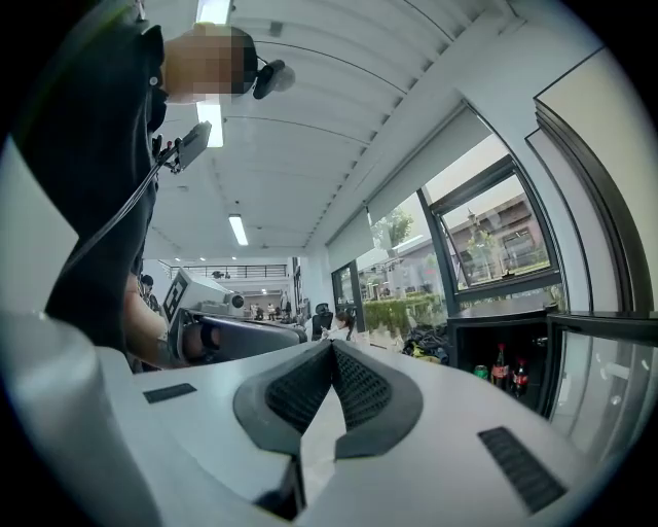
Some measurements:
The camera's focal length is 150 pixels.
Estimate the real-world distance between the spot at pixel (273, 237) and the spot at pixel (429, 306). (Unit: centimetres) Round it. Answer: 336
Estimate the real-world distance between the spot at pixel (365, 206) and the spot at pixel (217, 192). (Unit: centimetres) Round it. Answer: 213
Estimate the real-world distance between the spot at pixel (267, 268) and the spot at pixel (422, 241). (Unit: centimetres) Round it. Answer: 397
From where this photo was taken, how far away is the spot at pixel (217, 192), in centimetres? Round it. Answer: 176
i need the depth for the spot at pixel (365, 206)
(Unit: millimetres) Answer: 2204
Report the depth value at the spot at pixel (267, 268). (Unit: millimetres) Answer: 4301
